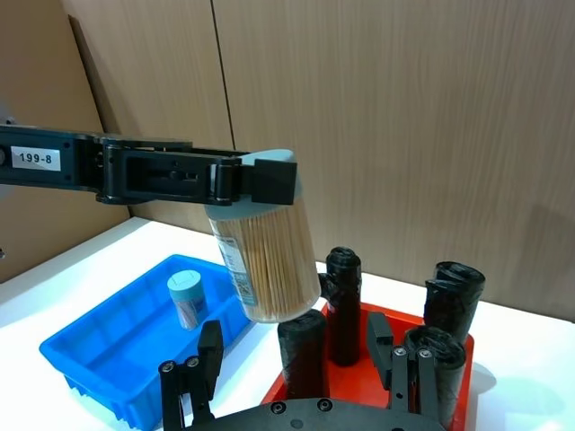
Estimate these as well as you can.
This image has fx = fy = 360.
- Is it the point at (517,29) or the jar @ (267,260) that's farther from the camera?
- I'd go with the point at (517,29).
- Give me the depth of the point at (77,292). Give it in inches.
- The point at (77,292) sits about 26.3 in away.
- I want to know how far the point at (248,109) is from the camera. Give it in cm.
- 63.1 cm, roughly.
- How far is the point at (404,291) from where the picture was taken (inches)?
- Close to 23.5 in.
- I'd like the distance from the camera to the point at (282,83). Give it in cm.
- It's about 57.7 cm away.
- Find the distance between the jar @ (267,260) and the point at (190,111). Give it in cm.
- About 60.6 cm apart.
